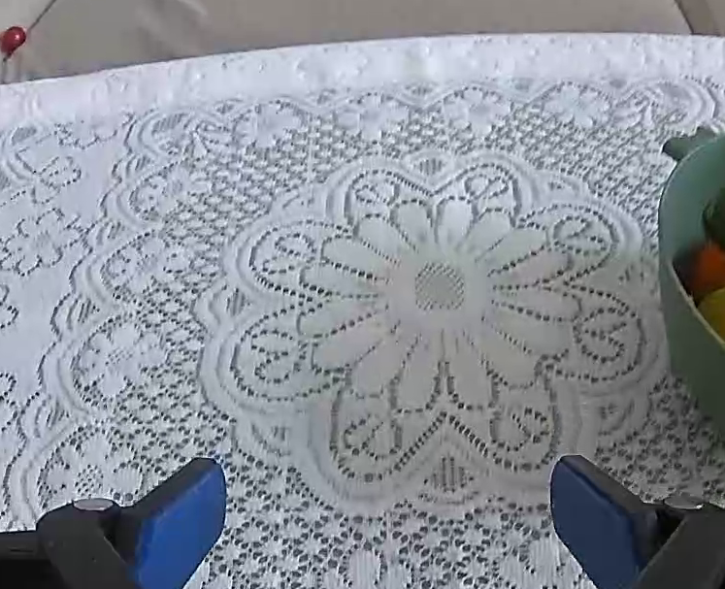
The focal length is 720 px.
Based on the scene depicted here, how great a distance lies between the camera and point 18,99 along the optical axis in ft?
1.973

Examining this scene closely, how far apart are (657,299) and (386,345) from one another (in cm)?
15.0

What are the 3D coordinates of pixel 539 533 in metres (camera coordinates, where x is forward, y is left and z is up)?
(0.293, -0.075, -0.103)

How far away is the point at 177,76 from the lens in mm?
587

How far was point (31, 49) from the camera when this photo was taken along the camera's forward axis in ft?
2.331

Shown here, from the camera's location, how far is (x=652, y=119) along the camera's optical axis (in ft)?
1.594

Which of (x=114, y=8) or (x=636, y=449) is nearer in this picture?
(x=636, y=449)

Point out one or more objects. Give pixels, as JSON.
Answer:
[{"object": "lace cloth", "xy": [286, 232]}]

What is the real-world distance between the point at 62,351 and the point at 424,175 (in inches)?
9.78

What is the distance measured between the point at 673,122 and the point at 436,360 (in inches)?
10.78

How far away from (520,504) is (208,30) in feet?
1.777

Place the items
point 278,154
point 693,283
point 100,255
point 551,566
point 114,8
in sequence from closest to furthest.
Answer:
point 551,566 → point 693,283 → point 100,255 → point 278,154 → point 114,8

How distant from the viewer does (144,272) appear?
424 millimetres

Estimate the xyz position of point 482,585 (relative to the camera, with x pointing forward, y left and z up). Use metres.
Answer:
(0.281, -0.049, -0.121)

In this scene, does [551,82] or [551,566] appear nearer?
[551,566]

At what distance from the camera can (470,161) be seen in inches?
18.43

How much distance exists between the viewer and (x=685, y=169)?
324 mm

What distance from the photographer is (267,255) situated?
426mm
